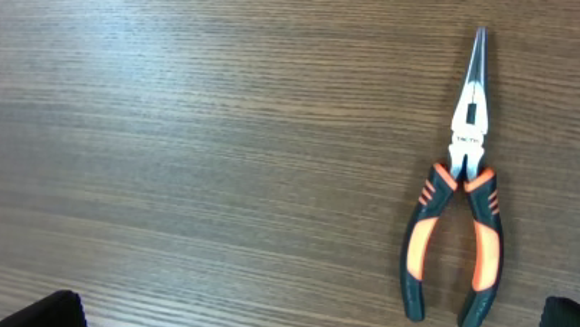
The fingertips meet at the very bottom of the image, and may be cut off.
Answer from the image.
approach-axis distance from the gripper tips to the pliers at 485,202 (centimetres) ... 14.1
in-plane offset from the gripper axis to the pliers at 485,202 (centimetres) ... right by 9.2, down by 5.9
